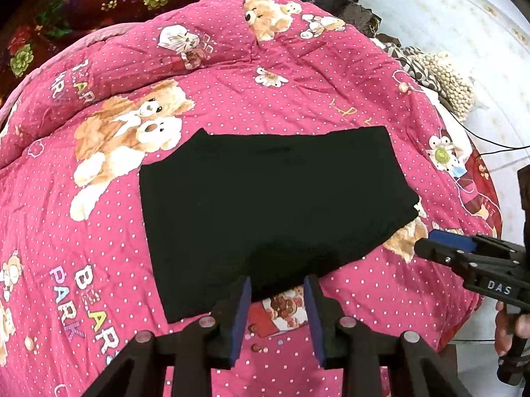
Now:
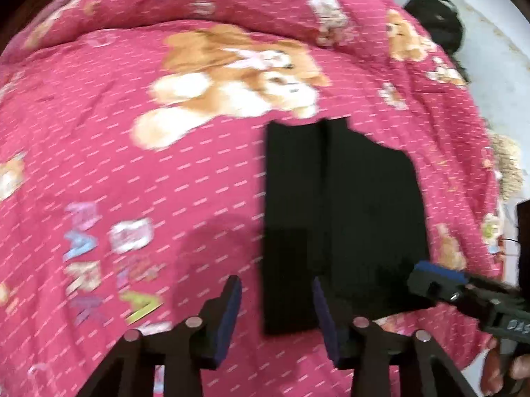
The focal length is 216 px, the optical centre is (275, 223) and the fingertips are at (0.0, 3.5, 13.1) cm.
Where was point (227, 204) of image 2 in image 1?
[126, 240]
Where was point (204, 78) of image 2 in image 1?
[101, 154]
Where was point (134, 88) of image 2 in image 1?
[65, 182]
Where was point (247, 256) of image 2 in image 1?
[144, 270]
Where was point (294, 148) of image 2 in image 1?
[159, 181]
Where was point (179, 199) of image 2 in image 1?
[100, 246]
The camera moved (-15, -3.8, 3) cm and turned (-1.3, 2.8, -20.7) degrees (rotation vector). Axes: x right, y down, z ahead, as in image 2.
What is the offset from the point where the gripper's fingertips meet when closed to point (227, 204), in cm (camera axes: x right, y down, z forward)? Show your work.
Same point in image 1: (126, 240)
Lens distortion: too large to triangulate
Depth by eye ≈ 18.2 cm
Right of the camera ≈ -4.2 cm
Down from the camera ≈ -1.6 cm
Offset = (right, down, depth) - fingertips = (-4.2, -1.6, 18.2) - (0.0, 3.5, 13.1) = (-4.2, -5.1, 5.1) cm
Between the fingers? no
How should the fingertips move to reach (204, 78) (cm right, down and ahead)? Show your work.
Same point in image 1: (101, 154)
Lens distortion: too large to triangulate
Depth by eye ≈ 20.2 cm
Right of the camera ≈ -8.4 cm
Down from the camera ≈ -17.2 cm
Offset = (right, down, depth) - fingertips = (-8.4, -17.2, 20.2) - (0.0, 3.5, 13.1) = (-8.4, -20.7, 7.1) cm
Between the fingers? no
